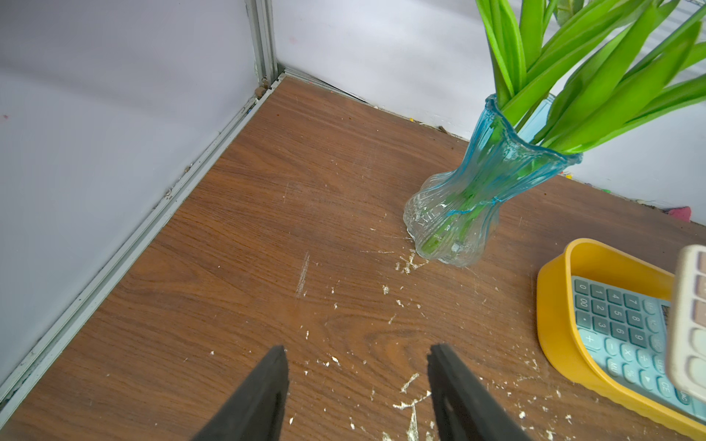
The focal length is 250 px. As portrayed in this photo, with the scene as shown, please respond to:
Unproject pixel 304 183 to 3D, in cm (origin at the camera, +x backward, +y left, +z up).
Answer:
(-36.8, 7.5, 4.8)

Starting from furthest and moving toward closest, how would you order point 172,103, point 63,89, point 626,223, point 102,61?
point 626,223
point 172,103
point 102,61
point 63,89

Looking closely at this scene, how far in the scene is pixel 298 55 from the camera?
1.548 ft

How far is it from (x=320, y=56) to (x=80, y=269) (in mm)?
456

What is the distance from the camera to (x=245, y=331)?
10.42 inches

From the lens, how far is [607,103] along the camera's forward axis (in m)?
0.16

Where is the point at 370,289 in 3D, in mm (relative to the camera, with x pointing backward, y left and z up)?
(-308, -19, -83)

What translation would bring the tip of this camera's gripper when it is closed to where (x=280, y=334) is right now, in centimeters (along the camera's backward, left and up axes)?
(-17.3, 8.1, -6.8)

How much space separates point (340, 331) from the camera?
10.98 inches

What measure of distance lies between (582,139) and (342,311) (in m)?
0.26

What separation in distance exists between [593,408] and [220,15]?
67.2 centimetres

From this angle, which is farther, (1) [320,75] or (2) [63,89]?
(1) [320,75]

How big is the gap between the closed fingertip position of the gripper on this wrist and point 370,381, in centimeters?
19.9

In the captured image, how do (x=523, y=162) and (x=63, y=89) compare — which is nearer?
(x=523, y=162)

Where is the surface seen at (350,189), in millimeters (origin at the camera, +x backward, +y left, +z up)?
(-375, 7, 40)

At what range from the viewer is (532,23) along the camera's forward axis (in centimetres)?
17.3

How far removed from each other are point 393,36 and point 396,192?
24.1cm

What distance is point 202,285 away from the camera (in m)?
0.28

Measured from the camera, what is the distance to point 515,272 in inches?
13.85

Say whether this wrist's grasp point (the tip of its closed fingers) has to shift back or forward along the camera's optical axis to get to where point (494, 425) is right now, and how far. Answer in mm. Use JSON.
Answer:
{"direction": "back", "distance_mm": 37}

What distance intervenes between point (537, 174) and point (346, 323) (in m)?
0.23

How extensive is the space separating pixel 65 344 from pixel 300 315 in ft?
0.72

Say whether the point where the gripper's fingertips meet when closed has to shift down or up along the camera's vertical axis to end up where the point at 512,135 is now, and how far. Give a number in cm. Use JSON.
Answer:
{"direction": "up", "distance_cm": 10.8}

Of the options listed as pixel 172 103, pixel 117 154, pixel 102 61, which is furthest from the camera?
pixel 172 103

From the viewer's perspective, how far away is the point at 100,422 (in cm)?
21.4

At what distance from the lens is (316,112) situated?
446mm
